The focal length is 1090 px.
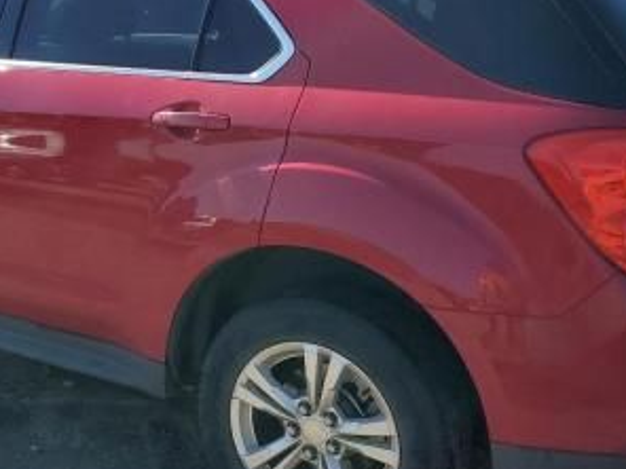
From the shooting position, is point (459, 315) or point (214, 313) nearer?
point (459, 315)

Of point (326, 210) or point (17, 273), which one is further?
point (17, 273)

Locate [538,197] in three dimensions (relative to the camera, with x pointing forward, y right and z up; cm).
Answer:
(269, 53, 9)

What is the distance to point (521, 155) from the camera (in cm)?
269

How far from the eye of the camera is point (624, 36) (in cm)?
282

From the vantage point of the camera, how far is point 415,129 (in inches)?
110

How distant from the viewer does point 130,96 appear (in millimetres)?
3174

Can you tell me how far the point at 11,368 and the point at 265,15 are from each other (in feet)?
6.51

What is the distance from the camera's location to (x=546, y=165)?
2676 millimetres

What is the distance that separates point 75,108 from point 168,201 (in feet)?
1.47

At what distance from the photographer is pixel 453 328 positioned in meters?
2.78

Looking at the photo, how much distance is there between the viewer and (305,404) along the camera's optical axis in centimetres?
306

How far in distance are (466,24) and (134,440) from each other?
186 cm

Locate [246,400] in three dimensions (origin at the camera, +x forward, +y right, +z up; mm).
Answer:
(3145, -193, -478)

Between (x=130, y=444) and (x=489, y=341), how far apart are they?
153cm

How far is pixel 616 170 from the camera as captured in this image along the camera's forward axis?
105 inches

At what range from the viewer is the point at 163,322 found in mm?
3212

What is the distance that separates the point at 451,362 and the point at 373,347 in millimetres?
218

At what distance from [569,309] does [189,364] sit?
123 cm

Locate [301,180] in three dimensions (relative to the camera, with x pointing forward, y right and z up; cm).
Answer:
(289, -3, 14)
